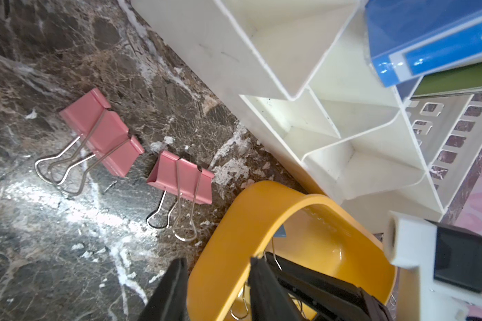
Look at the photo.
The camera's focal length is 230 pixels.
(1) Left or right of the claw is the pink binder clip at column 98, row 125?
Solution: Left
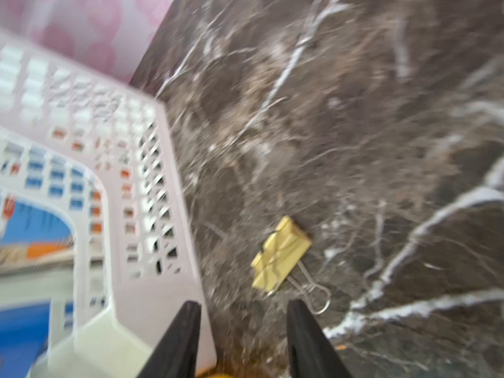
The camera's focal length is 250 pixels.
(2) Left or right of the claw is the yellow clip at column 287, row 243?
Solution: Right
